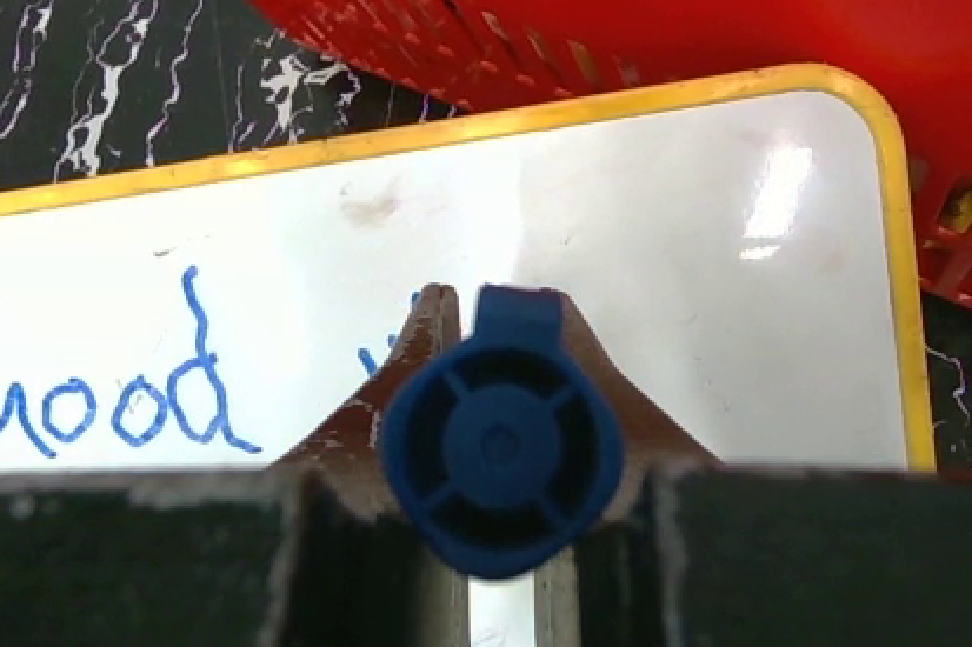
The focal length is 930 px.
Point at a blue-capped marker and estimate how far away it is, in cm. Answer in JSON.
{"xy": [540, 448], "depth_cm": 6.7}
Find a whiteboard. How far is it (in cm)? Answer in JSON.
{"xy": [180, 316], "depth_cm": 21.7}
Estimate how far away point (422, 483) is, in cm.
6.8
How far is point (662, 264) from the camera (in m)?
0.195
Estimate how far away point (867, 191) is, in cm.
18.4
